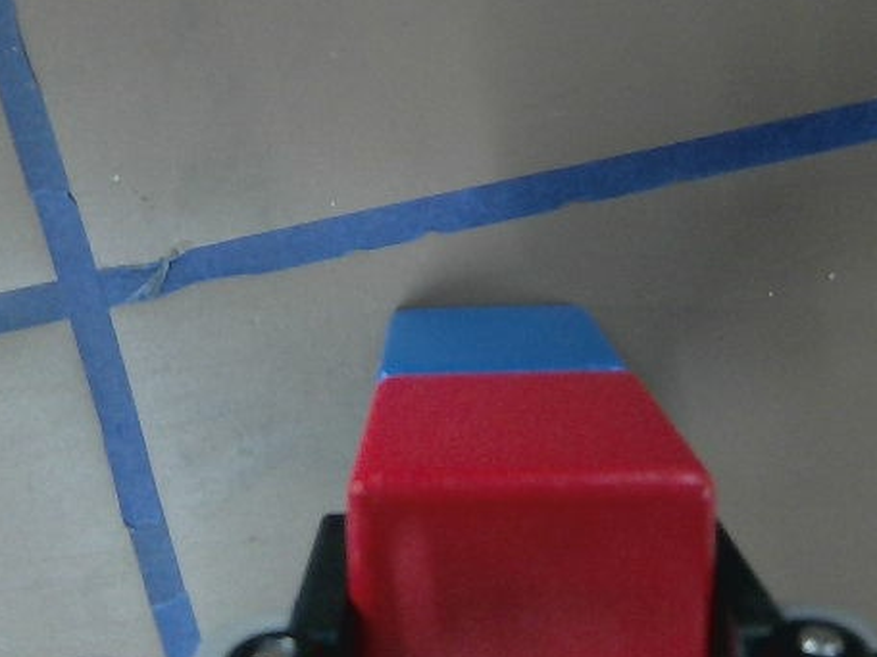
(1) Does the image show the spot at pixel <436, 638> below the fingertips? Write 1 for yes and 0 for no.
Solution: 1.
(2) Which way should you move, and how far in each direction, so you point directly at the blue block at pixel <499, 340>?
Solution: Left by 0.1 centimetres, up by 3.2 centimetres.
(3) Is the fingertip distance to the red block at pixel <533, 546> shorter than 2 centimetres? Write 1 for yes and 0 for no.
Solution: 0
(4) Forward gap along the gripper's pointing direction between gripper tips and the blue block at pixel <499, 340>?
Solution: 3.4 centimetres.
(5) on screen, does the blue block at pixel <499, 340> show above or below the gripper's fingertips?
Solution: Above.
